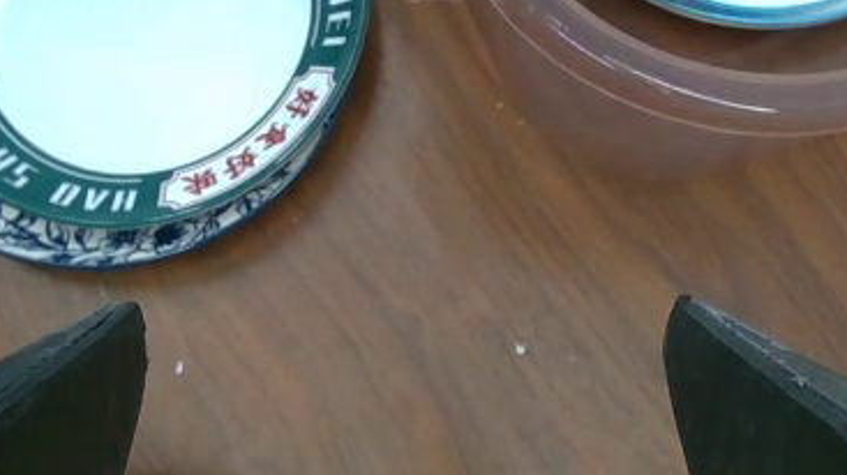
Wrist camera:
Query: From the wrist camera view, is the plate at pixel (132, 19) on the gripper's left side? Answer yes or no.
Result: yes
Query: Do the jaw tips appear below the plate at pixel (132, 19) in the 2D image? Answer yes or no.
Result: yes
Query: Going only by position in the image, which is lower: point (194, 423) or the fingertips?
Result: point (194, 423)
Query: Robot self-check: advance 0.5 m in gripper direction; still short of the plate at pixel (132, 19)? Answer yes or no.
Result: no
